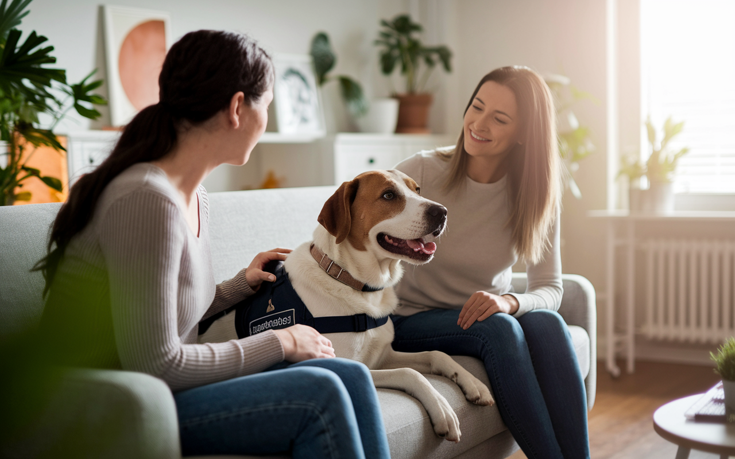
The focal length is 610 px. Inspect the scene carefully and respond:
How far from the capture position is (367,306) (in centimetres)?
149

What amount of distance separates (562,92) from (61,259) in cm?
322

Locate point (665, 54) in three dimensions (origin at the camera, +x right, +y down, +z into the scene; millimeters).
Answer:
(1692, -994, 3447)

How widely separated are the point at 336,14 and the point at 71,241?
11.0 feet

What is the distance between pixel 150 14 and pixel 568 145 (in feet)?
7.65

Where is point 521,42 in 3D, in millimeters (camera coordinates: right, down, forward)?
(980, -1193, 3871)

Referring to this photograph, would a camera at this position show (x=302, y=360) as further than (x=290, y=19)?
No

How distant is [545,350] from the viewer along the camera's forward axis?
158 cm

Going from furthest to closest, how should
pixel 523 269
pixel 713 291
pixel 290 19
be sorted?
pixel 290 19, pixel 713 291, pixel 523 269

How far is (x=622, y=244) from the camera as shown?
3.32 m

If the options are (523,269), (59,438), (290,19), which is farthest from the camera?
(290,19)

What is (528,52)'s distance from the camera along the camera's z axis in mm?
3848

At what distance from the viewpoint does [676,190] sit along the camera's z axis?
342 cm

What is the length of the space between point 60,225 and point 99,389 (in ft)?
0.99

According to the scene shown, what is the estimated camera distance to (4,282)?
1338 millimetres

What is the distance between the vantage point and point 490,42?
4.02 meters

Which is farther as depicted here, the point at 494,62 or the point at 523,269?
the point at 494,62

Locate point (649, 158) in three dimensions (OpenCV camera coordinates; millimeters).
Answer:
(1466, -368, 3150)

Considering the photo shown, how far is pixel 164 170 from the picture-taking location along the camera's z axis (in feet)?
3.59

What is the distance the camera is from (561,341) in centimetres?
159

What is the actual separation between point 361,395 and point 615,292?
2.84 m

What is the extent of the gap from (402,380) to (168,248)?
67 cm

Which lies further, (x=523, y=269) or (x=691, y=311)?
(x=691, y=311)
